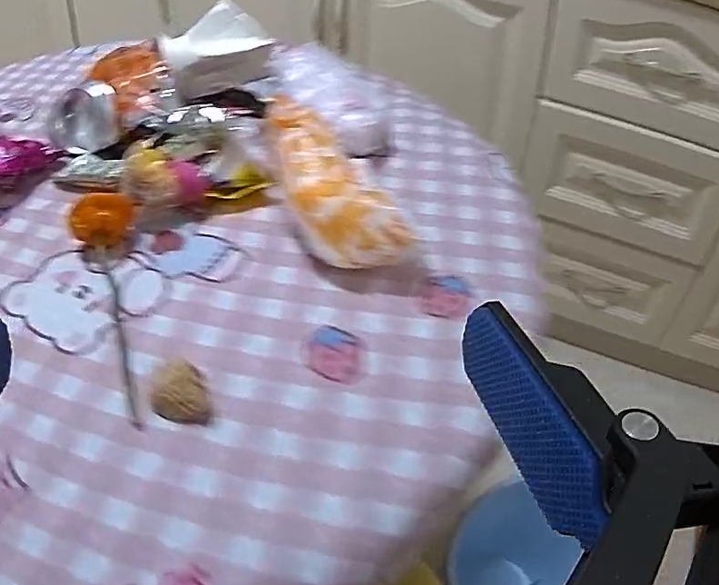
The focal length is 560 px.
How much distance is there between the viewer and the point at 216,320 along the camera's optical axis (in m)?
0.262

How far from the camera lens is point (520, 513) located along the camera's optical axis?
74.7 cm

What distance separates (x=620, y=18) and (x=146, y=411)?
855 mm

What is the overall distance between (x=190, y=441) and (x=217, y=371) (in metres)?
0.038

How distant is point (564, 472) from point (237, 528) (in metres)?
0.140

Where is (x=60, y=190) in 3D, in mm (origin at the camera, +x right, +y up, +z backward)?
(-194, 61, -323)

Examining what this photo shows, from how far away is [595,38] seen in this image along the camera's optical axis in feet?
2.549

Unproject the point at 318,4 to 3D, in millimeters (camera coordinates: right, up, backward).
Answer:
(-63, 530, -940)

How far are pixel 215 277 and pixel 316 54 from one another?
0.647ft

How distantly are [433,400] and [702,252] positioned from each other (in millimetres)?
919

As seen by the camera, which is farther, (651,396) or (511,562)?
(651,396)

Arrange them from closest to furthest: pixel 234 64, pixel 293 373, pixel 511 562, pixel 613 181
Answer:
1. pixel 293 373
2. pixel 234 64
3. pixel 511 562
4. pixel 613 181

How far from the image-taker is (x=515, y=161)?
98.1 centimetres

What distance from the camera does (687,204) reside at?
87.5 centimetres

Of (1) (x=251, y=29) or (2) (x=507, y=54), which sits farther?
(2) (x=507, y=54)

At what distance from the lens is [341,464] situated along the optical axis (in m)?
0.214

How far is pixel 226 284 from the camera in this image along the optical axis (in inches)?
11.03

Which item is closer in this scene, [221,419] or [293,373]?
[221,419]

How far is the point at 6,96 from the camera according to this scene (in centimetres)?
42.1

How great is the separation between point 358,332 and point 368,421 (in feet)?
0.164

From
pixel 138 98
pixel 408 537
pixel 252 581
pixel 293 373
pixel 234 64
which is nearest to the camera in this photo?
pixel 252 581

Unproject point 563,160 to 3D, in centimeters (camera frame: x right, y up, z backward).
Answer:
(37.0, 21.2, -93.7)

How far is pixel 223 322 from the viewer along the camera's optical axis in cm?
26.2
